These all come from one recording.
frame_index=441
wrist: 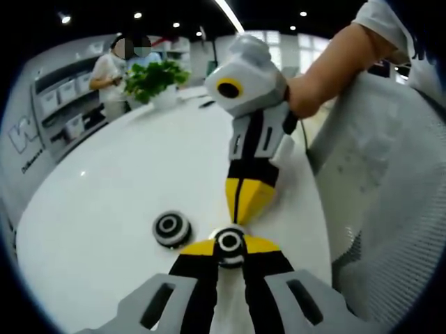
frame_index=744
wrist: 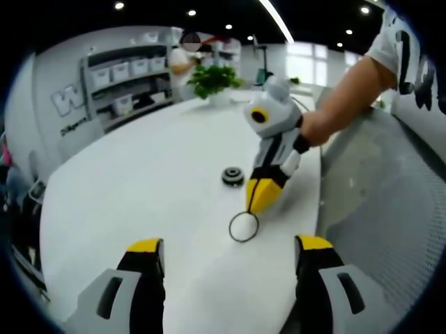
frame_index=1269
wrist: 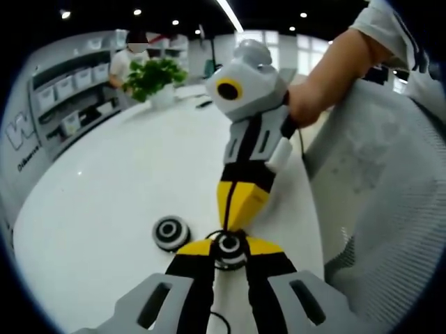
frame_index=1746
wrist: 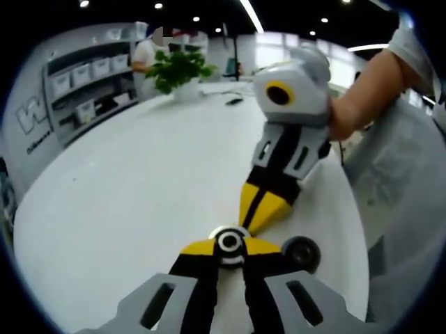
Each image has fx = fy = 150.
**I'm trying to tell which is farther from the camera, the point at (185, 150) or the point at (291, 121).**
point at (185, 150)

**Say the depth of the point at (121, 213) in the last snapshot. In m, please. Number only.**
0.163

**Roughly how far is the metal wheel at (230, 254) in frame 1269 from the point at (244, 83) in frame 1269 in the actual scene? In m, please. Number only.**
0.156

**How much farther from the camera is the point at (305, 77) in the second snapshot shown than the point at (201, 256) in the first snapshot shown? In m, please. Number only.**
3.152

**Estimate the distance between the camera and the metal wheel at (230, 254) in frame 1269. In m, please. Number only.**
0.116

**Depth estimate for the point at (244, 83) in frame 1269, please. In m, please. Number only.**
0.120

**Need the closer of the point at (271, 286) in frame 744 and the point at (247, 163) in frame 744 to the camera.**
point at (271, 286) in frame 744

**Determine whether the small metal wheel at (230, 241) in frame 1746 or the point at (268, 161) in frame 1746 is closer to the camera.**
small metal wheel at (230, 241) in frame 1746

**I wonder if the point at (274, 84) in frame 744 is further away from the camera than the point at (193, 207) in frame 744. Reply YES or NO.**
NO

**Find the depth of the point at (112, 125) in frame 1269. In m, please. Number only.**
0.624

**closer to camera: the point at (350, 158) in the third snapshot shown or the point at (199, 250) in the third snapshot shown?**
point at (199, 250) in the third snapshot shown

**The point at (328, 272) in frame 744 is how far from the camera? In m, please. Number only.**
0.048

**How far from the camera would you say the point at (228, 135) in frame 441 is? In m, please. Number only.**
0.329

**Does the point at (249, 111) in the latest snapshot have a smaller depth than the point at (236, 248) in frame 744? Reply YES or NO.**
NO

